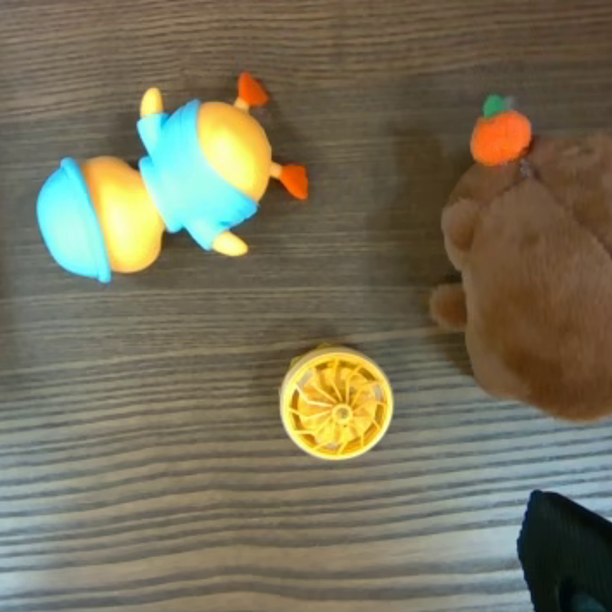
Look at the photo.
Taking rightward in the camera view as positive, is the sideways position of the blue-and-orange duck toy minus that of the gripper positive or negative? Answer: negative
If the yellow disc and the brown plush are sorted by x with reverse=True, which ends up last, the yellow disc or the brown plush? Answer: the yellow disc
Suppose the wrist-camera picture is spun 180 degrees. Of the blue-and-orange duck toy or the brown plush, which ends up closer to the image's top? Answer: the brown plush
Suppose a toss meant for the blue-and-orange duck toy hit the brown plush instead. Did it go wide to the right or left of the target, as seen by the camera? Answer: right
